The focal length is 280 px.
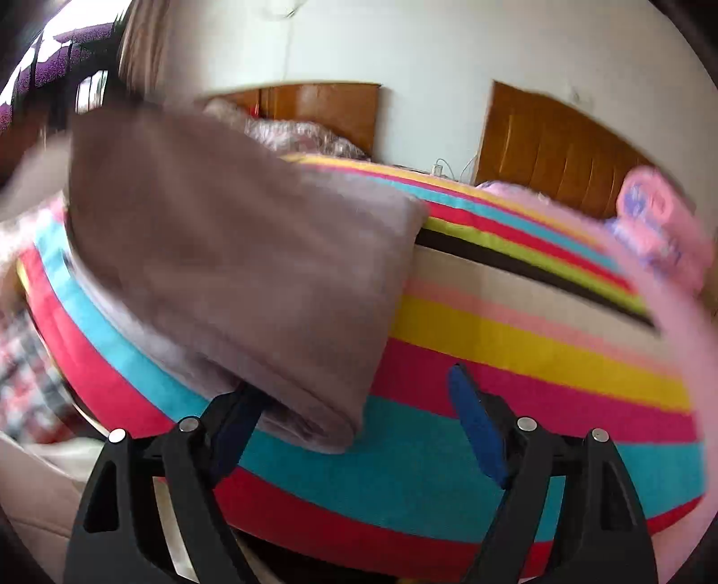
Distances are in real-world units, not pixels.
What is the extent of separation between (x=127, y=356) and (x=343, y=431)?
5.85 inches

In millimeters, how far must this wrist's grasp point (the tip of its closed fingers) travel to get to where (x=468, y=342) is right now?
92

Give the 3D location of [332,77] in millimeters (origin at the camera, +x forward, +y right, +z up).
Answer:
(1303, -172, 1334)

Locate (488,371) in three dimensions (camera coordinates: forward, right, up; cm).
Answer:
(16.5, 8.4, -4.9)

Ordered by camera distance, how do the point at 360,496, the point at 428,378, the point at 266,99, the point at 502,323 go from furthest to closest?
1. the point at 266,99
2. the point at 502,323
3. the point at 428,378
4. the point at 360,496

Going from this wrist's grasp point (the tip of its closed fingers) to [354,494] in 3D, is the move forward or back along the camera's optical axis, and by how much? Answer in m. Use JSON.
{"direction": "back", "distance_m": 0.031}

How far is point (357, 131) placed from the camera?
4.788 ft

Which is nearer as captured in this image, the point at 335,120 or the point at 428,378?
the point at 428,378

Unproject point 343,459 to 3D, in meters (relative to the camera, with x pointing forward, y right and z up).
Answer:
(0.111, -0.008, -0.073)

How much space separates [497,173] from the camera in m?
1.248

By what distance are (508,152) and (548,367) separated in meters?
1.415

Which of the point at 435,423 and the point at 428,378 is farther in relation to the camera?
the point at 428,378

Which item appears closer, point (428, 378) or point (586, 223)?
point (428, 378)

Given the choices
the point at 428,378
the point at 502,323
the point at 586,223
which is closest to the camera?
the point at 428,378

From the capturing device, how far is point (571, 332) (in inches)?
8.01

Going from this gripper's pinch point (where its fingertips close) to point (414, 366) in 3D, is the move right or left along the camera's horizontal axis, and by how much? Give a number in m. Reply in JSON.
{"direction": "right", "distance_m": 0.031}

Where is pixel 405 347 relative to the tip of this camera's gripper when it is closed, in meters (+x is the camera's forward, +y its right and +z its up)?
(0.044, 0.027, 0.005)

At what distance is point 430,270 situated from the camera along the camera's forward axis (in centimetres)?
25.0

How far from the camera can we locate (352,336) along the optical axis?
0.131 metres

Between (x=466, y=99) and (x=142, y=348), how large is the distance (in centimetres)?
169.8

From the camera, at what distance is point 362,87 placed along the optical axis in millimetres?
1288

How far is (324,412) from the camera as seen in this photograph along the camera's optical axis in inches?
3.94

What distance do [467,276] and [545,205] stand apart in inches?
43.91

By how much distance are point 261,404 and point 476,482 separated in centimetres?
10.4

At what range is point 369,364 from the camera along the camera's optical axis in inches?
5.09

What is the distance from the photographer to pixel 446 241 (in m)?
0.303

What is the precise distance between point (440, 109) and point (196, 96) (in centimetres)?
188.6
